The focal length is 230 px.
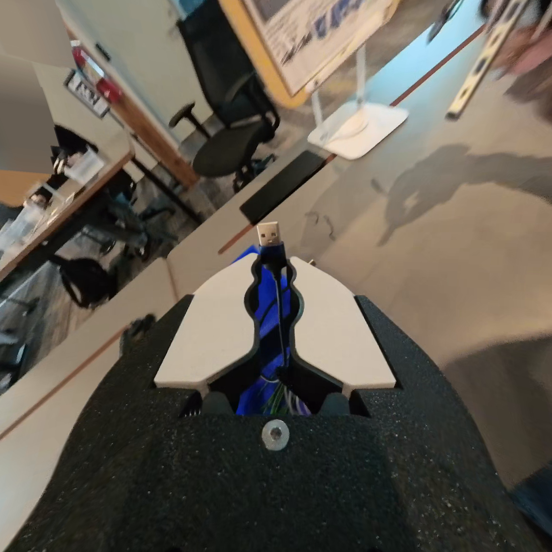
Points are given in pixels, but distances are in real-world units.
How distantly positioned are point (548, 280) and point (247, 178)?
1.662 m

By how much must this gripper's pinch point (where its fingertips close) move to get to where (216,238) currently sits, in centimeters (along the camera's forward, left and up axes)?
(50.9, 16.6, 9.7)

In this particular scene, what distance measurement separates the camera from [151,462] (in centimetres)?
4.4

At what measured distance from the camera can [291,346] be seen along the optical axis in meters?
0.073

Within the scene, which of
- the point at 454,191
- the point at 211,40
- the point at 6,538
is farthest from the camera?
the point at 211,40

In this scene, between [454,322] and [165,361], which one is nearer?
[165,361]

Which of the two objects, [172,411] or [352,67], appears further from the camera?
[352,67]

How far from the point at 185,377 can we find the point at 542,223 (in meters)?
0.480

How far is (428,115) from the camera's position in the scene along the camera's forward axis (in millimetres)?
512

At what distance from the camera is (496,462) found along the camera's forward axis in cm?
23.8

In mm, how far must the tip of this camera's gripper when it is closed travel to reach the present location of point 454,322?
303

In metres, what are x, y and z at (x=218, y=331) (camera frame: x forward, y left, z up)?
(0.078, 0.019, -0.019)

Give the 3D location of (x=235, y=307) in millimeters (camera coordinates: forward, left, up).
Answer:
(88, 15, -12)

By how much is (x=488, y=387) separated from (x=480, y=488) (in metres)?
0.315

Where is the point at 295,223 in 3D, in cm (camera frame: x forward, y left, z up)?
(53.8, -4.4, 12.2)

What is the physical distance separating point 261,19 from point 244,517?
608mm

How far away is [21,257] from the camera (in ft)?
4.750

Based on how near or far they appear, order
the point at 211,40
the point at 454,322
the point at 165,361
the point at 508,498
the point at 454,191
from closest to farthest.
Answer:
the point at 508,498 → the point at 165,361 → the point at 454,322 → the point at 454,191 → the point at 211,40

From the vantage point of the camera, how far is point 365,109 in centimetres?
61.8

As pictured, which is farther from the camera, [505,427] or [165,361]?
[505,427]

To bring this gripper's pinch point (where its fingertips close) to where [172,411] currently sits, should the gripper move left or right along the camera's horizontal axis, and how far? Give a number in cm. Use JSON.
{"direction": "left", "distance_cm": 2.4}

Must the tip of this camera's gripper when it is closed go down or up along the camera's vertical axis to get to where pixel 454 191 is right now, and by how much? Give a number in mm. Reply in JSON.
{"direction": "up", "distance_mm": 135}

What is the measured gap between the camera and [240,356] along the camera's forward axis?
2.73 inches

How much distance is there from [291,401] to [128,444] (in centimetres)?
33.0

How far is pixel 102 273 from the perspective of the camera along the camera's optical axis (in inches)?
87.06

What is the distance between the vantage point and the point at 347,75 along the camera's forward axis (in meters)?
2.152

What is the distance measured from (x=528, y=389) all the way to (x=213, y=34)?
1.890 meters
